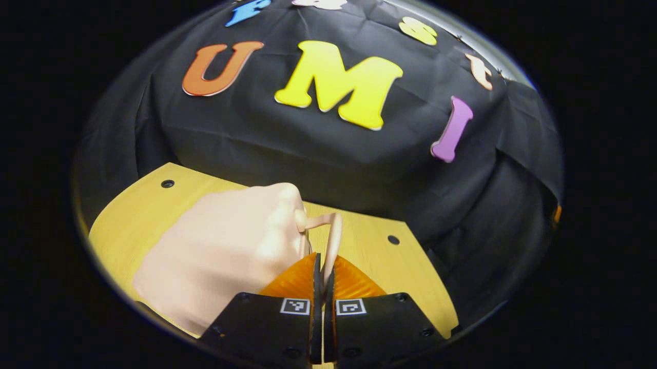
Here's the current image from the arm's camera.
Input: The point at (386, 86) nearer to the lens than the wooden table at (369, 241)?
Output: yes
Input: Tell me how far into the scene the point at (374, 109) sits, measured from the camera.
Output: 16.5 inches
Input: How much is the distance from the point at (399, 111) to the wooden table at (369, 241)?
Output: 19.4 inches
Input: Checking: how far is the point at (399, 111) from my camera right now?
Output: 16.5 inches
